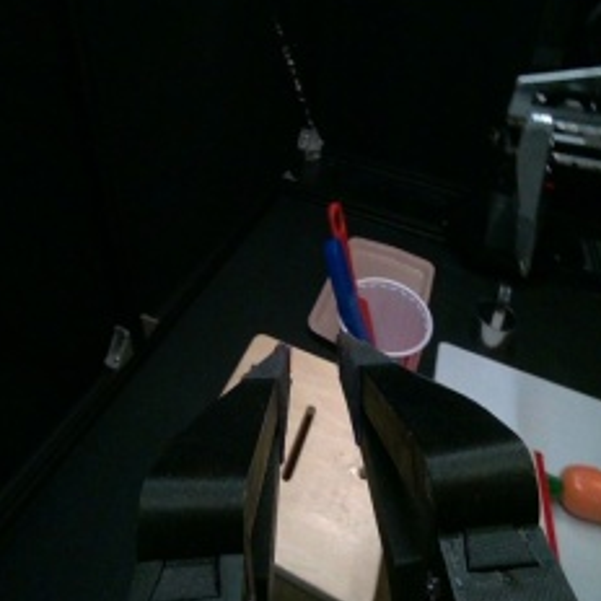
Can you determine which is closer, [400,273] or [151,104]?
[151,104]

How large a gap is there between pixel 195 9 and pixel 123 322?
311mm

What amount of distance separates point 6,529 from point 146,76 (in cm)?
37.7

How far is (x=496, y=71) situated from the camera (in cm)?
70.0

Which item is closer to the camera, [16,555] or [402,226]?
[16,555]

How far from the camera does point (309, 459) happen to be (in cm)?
28.6

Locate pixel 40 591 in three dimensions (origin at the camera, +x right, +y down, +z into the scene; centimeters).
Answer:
(-22.6, 19.0, 35.5)

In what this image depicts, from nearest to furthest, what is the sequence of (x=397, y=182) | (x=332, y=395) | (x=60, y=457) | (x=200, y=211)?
(x=332, y=395)
(x=60, y=457)
(x=200, y=211)
(x=397, y=182)

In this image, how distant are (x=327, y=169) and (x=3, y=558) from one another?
0.69 metres

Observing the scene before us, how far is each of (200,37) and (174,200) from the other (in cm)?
16.5

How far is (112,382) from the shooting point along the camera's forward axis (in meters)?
0.49

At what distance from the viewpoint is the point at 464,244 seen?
67.6 centimetres

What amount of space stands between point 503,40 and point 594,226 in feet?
1.01

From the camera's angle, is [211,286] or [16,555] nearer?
[16,555]

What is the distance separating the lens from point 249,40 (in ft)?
2.08

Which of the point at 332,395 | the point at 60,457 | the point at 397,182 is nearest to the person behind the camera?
the point at 332,395

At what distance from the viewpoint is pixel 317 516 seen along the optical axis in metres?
0.26

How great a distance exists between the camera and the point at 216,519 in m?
0.07

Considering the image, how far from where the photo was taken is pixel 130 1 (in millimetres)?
423

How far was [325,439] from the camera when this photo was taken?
29.7 centimetres

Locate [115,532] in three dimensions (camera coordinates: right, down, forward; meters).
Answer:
(-0.177, 0.166, 0.390)

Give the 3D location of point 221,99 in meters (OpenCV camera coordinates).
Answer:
(-0.117, -0.224, 0.600)

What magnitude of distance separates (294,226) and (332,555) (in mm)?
524
